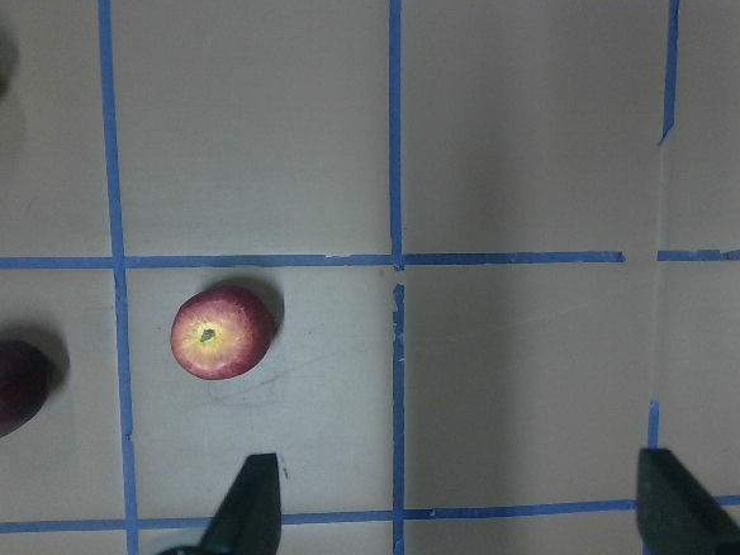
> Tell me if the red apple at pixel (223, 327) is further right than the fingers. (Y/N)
N
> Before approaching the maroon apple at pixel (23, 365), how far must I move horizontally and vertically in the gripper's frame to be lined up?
Shift 32.2cm to the left and 6.7cm down.
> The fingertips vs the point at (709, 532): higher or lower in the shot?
The fingertips are higher in the shot.
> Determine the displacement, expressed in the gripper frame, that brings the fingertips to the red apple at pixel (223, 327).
Shift 15.7cm to the left, 3.3cm down and 28.9cm forward.
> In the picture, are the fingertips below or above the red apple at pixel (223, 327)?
The fingertips appear below the red apple at pixel (223, 327) in the picture.
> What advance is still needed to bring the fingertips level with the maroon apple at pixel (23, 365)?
29.9cm.
